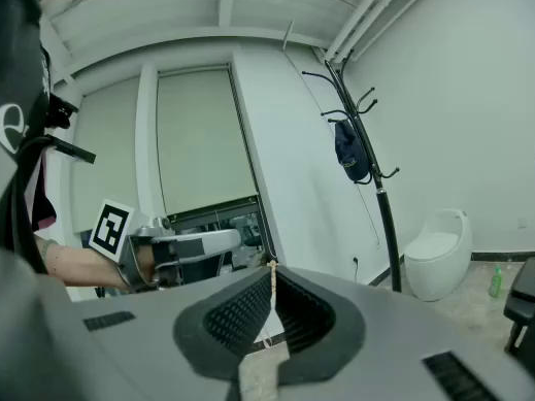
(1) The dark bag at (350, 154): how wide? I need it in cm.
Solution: roughly 11.9 cm
